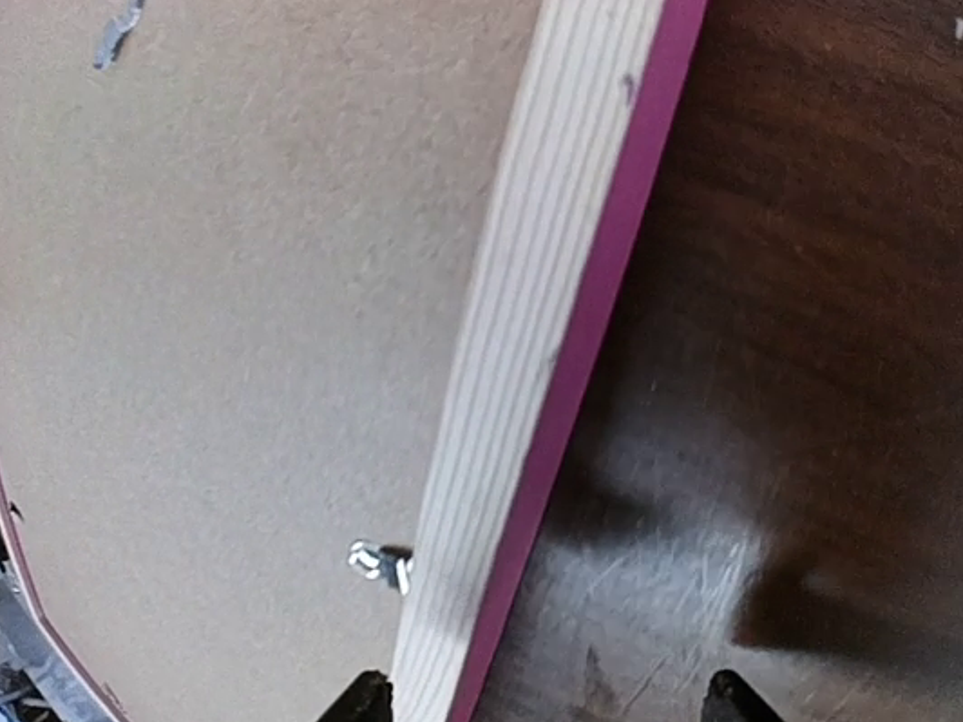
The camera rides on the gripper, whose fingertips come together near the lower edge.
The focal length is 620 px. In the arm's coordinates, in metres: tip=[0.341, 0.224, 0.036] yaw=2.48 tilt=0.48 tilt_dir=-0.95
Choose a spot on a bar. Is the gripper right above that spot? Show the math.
Bar: at (549, 275)
Where the gripper would land: (600, 631)
Gap right in the picture ≈ -0.006 m
Gap up in the picture ≈ 0.068 m
Picture right, in the arm's axes = (cos(yaw), sin(yaw)) = (cos(2.48), sin(2.48)) = (-0.789, 0.614)
Picture up, in the arm's axes = (-sin(yaw), cos(yaw)) = (-0.614, -0.789)
Move = gap right × picture right + gap up × picture up = -0.006 × (-0.789, 0.614) + 0.068 × (-0.614, -0.789) = (-0.037, -0.057) m
Goal = tip + move = (0.341, 0.224) + (-0.037, -0.057) = (0.304, 0.167) m
Distance to move = √((-0.037)² + (-0.057)²) = 0.068 m
Lined up (within 0.02 m)? 0.068 ≥ 0.02, so no
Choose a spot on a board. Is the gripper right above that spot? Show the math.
Board: at (221, 310)
Where the gripper would land: (600, 631)
Gap right in the picture ≈ -0.091 m
Gap up in the picture ≈ 0.060 m
Picture right, in the arm's axes = (cos(yaw), sin(yaw)) = (cos(2.48), sin(2.48)) = (-0.789, 0.614)
Picture up, in the arm's axes = (-sin(yaw), cos(yaw)) = (-0.614, -0.789)
Move = gap right × picture right + gap up × picture up = -0.091 × (-0.789, 0.614) + 0.060 × (-0.614, -0.789) = (0.035, -0.103) m
Goal = tip + move = (0.341, 0.224) + (0.035, -0.103) = (0.376, 0.121) m
Distance to move = √(0.035² + (-0.103)²) = 0.109 m
Lined up (within 0.02 m)? 0.109 ≥ 0.02, so no
